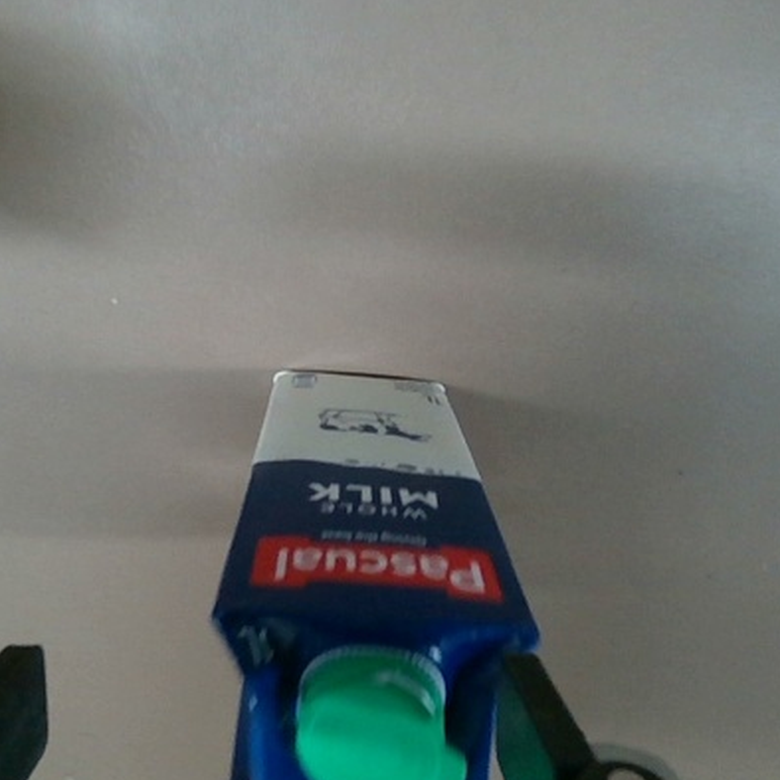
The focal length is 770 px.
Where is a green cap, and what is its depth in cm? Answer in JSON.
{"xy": [375, 751], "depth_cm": 15.7}
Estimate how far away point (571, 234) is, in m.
0.323
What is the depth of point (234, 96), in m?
0.311
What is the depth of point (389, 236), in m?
0.326
